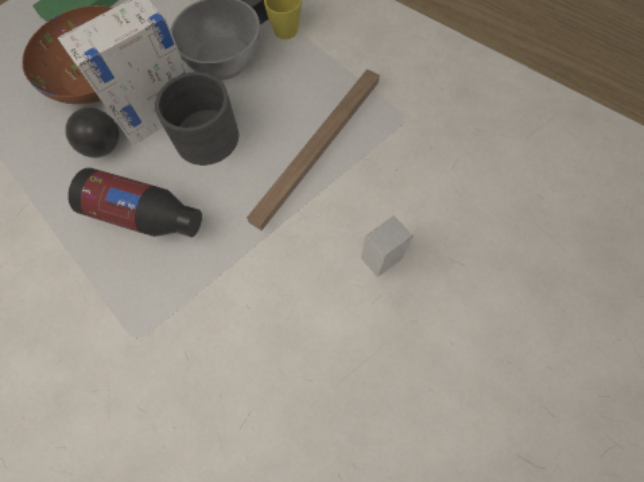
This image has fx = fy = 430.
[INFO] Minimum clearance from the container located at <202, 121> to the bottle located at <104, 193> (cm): 5.2 cm
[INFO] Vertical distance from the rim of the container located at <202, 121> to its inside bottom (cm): 5.6 cm
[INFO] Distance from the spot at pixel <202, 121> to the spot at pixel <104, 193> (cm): 14.7 cm
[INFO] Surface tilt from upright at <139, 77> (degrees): 0°
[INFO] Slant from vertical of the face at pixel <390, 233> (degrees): 90°
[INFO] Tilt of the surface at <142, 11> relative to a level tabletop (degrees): 0°
